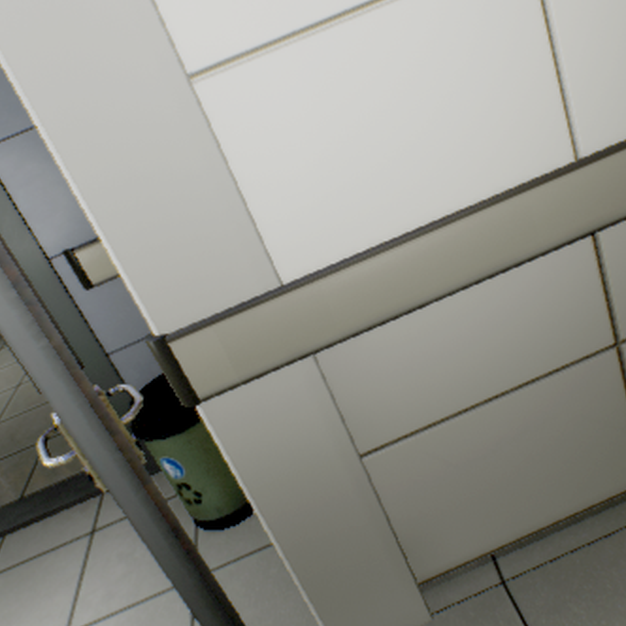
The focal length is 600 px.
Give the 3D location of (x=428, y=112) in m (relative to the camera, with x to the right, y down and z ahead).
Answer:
(0.25, -0.43, 1.24)

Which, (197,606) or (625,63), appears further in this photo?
(197,606)

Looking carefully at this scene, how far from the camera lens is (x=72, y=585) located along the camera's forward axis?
8.36 ft

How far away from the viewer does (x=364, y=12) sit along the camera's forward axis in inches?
45.0

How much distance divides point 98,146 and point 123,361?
5.70ft

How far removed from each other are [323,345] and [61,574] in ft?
6.30

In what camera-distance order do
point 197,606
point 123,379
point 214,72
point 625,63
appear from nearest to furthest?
point 214,72
point 625,63
point 197,606
point 123,379

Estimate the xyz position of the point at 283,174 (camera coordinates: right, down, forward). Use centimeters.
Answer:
(-6, -30, 126)

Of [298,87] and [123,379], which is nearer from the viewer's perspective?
[298,87]

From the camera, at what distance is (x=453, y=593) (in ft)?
5.95

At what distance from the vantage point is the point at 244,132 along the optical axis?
1.21 m

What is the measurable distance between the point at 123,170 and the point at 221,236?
232 millimetres

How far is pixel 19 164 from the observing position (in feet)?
7.68

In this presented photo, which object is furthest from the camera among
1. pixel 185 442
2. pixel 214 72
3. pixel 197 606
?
pixel 185 442

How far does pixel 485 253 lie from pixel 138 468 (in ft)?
2.90

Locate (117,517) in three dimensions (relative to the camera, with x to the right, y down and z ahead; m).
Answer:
(-0.86, 0.89, 2.81)

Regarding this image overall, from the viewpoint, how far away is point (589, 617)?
1.65 m

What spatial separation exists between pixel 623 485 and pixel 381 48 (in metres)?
1.42

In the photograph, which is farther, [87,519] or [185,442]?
[87,519]

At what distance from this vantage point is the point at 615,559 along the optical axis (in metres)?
1.75

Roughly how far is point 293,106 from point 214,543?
5.99 feet

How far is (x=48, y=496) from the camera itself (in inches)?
123

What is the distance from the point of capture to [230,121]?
1.20 meters
